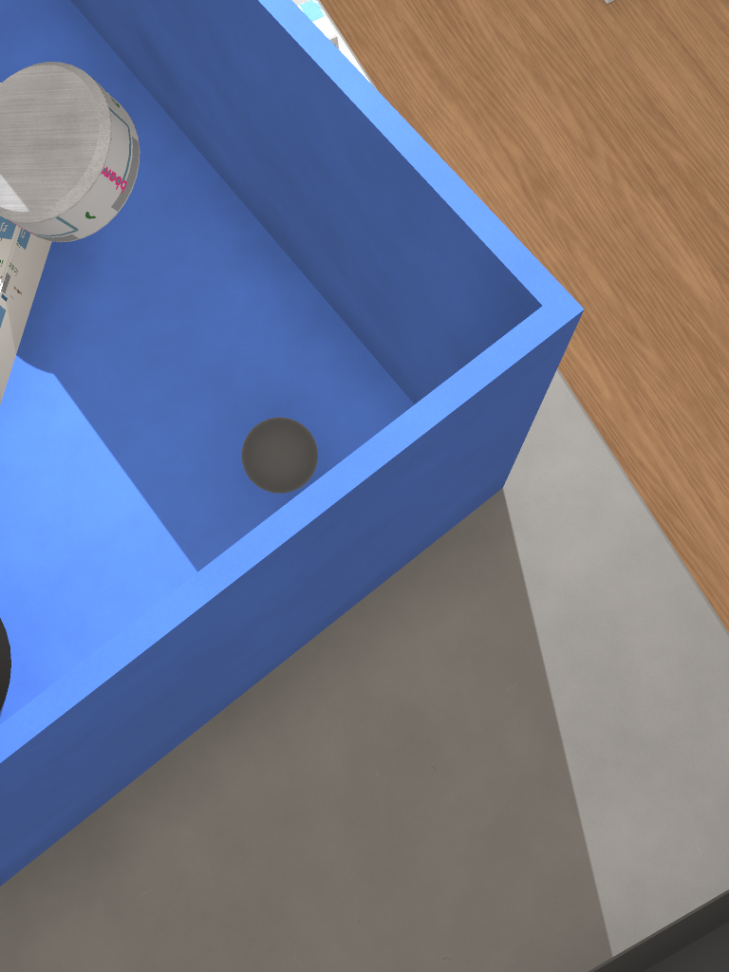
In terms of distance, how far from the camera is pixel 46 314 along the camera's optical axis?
1.540 ft

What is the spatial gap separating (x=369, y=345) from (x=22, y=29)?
0.32 metres

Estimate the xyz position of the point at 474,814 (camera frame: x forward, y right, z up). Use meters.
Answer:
(0.396, 0.054, -0.162)

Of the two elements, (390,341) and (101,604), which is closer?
(390,341)

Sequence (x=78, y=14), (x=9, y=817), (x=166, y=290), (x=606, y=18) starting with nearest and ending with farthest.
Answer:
(x=9, y=817) → (x=166, y=290) → (x=78, y=14) → (x=606, y=18)

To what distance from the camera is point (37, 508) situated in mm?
443

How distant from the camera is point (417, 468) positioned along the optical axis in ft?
0.80

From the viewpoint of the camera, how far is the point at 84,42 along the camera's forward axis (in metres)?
0.51

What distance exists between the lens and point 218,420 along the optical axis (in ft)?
1.47

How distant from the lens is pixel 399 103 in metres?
1.54

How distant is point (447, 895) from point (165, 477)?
0.846 feet

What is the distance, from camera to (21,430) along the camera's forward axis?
1.490ft

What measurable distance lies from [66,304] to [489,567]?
0.29 metres

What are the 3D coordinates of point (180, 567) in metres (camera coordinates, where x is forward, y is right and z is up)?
(0.430, -0.099, -0.044)

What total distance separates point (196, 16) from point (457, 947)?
0.42 metres

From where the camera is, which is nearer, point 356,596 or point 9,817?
point 9,817

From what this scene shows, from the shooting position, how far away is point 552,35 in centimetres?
155.3
